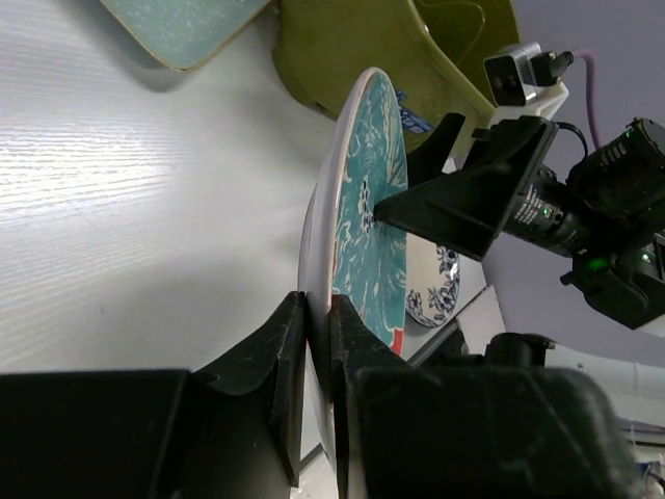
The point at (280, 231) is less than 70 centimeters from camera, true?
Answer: yes
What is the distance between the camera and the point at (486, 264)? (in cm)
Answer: 79.7 centimeters
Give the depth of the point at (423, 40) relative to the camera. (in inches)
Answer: 13.3 inches
